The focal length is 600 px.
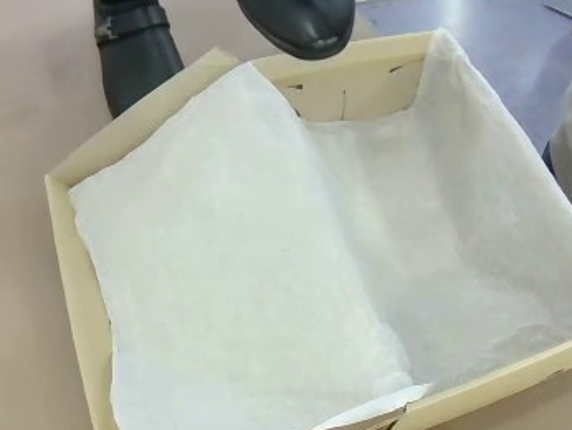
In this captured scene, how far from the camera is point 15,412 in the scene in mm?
468

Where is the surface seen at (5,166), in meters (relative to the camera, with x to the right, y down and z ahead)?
(-0.309, -0.061, 0.623)

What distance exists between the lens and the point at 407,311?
0.509 meters

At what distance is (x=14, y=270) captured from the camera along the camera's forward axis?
0.548 metres

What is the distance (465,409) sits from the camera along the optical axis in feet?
1.469

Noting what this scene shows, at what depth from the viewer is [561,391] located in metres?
0.471

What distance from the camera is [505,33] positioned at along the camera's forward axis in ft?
6.154

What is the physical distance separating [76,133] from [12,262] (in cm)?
16.6

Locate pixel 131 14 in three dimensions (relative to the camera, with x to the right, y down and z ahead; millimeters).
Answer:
(-186, -255, 712)

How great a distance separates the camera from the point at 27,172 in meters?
0.614

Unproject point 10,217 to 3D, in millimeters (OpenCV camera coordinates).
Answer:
(-284, -3, 582)

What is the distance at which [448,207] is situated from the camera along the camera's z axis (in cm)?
55.1

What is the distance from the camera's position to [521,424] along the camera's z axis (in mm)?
459
